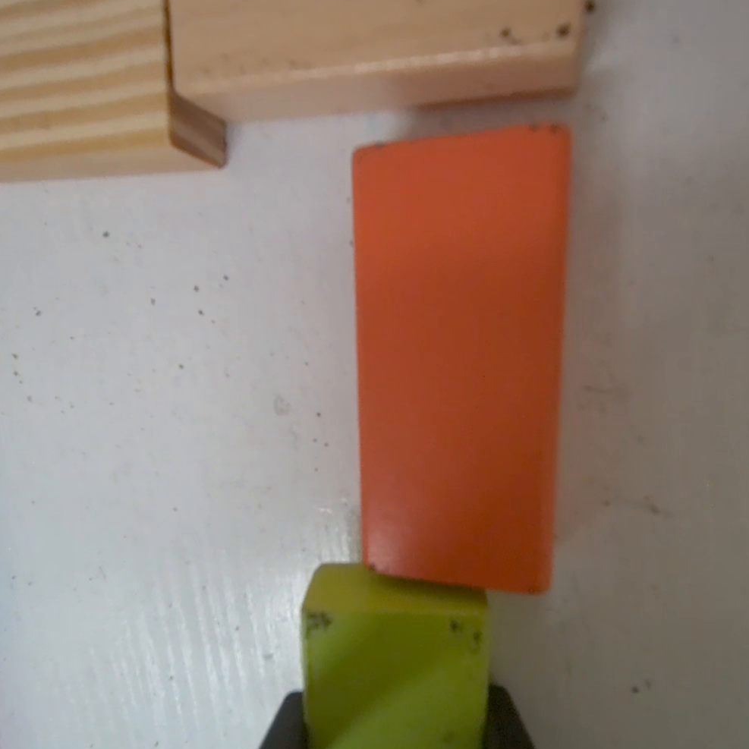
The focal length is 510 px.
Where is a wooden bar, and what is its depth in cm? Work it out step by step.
Position in the image: (372, 45)
Endpoints: (171, 55), (580, 55)
Span in the image = 580 - 171 = 409 px
Actual span ≈ 6.2 cm
Depth = focal length × actual span / span in the image = 510 × 6.2 / 409 = 7.7 cm
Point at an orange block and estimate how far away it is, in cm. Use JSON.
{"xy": [458, 360], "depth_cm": 7.6}
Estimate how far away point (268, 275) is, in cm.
9.5
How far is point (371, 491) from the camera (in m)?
0.083
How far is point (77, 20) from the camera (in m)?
0.085
